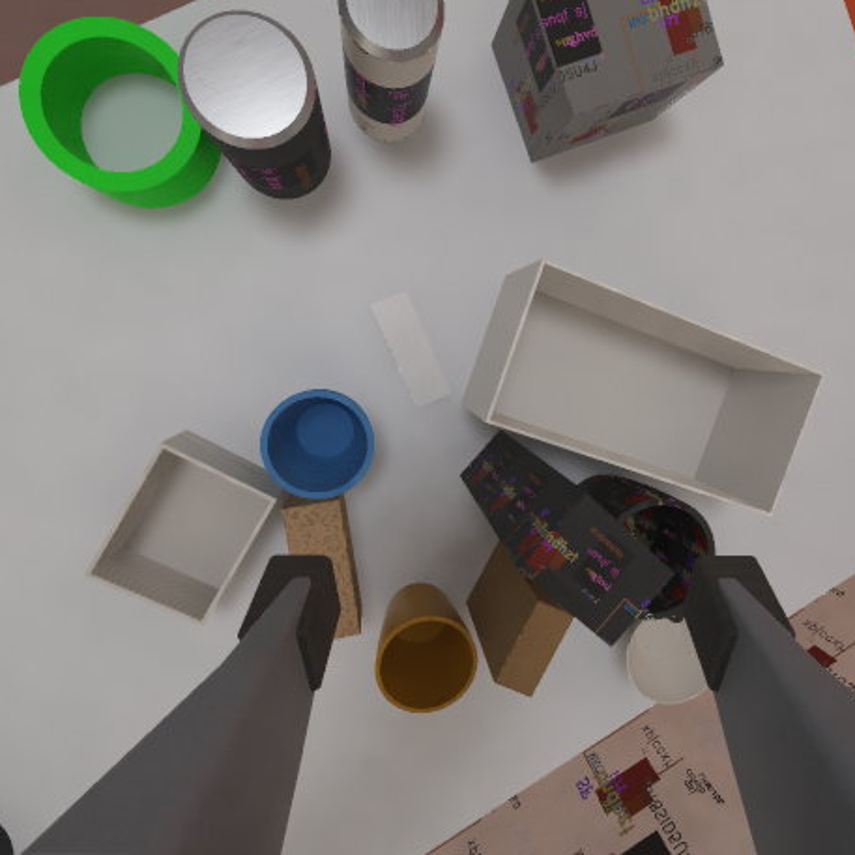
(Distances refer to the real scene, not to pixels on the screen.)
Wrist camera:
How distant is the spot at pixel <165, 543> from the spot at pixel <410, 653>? 19.9 centimetres
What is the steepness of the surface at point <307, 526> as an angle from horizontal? 0 deg
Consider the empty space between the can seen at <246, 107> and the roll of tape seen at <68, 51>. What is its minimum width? 0.7 centimetres
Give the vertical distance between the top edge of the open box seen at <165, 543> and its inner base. 4.9 centimetres
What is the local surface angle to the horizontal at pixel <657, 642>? 0 deg
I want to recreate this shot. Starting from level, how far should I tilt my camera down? 80 deg
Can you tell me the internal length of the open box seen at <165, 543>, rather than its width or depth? 9.2 centimetres
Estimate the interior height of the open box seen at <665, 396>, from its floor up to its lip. 9.9 centimetres
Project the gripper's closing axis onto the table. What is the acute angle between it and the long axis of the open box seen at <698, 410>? 20 deg
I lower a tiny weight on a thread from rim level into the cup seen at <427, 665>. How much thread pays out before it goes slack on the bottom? 7.2 centimetres
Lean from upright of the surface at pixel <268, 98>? 90 deg
